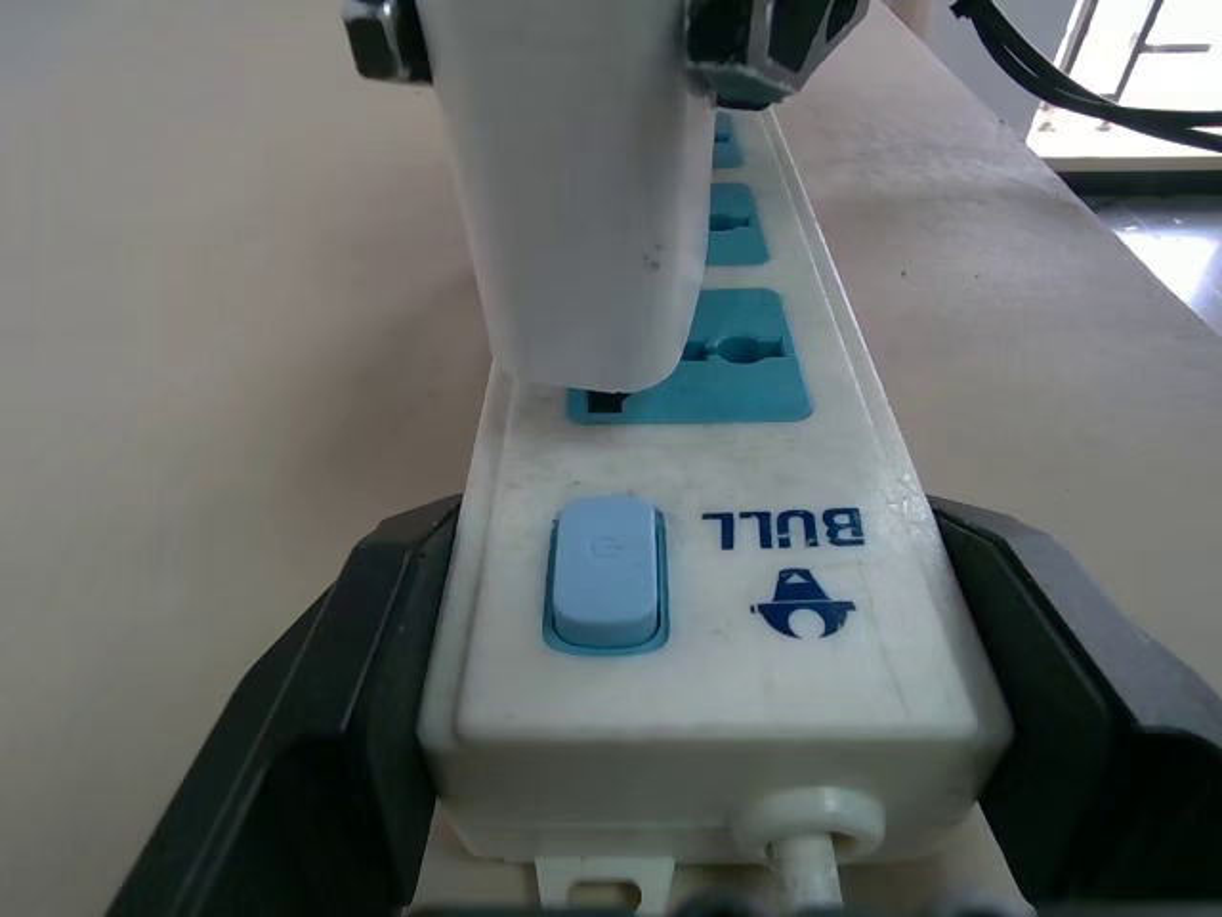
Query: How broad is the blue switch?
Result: About 1.2 cm, judging by the image.
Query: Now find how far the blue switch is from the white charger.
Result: roughly 3.8 cm
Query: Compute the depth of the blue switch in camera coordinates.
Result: About 7.9 cm from the camera.
